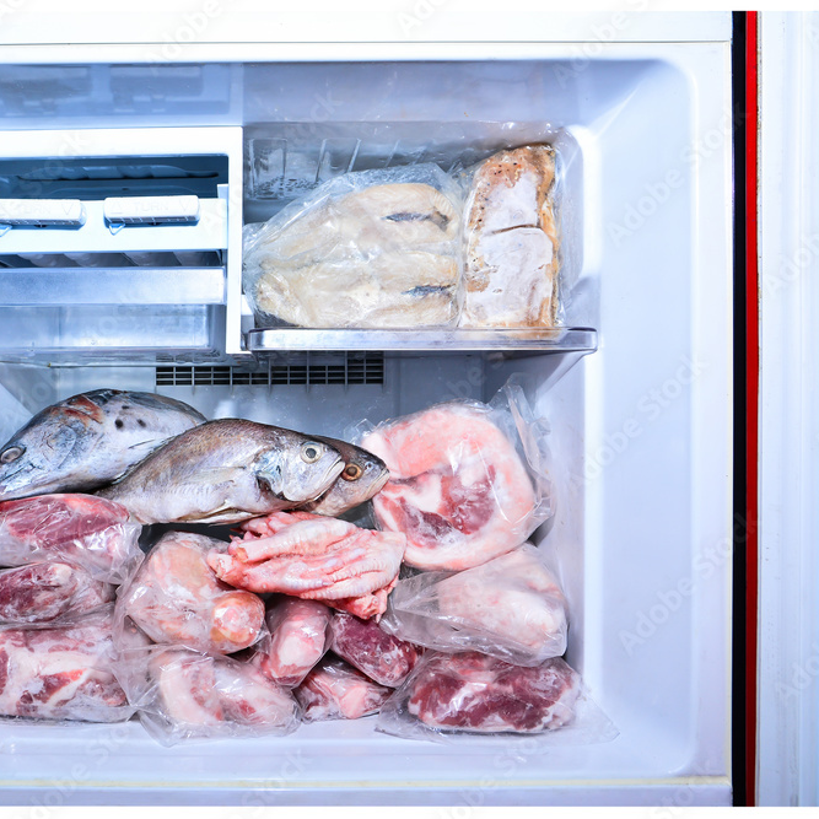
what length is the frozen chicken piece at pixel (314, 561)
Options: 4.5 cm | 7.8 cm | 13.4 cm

13.4 cm

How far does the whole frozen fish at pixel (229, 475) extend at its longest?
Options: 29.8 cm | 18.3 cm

18.3 cm

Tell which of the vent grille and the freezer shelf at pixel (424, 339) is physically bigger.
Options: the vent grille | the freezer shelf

the freezer shelf

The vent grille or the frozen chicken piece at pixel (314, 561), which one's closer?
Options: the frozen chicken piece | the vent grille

the frozen chicken piece

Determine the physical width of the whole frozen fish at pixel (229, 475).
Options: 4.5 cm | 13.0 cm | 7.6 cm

7.6 cm

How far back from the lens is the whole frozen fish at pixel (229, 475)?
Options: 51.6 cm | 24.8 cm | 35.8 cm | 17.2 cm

51.6 cm

